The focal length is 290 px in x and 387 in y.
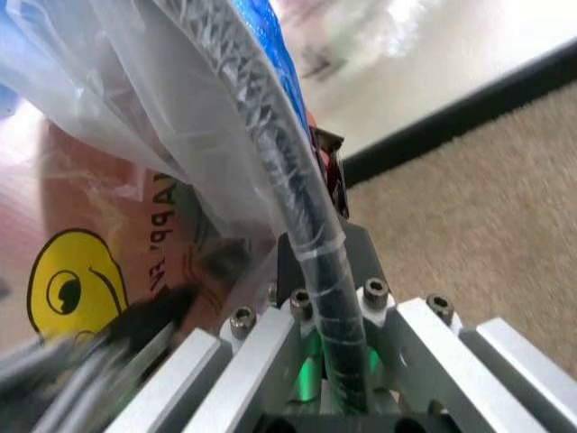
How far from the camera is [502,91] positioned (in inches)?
16.20

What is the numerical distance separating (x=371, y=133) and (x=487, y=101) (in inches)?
6.51

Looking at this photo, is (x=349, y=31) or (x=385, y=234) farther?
(x=385, y=234)

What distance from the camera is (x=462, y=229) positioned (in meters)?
0.397

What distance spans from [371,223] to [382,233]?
0.085 feet

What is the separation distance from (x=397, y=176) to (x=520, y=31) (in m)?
0.210

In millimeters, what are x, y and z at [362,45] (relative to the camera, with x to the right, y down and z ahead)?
(79, -133, 299)

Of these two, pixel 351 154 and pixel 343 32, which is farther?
pixel 351 154

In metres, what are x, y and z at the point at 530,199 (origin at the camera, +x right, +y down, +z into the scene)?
(0.310, -0.018, 0.365)

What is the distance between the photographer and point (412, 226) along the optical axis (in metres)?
0.441

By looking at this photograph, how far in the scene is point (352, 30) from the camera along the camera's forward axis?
294 mm

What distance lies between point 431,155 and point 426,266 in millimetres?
152

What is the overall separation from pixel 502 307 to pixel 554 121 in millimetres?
214

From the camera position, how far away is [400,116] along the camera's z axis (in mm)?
457

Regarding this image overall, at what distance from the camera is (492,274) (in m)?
0.353

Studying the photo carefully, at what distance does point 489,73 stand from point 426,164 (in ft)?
0.405

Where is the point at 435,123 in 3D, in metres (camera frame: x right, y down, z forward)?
(0.234, -0.112, 0.454)

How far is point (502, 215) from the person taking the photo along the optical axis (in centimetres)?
37.6

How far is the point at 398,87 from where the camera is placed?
0.423m

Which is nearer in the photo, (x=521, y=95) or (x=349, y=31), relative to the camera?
(x=349, y=31)

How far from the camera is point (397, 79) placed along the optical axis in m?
0.414
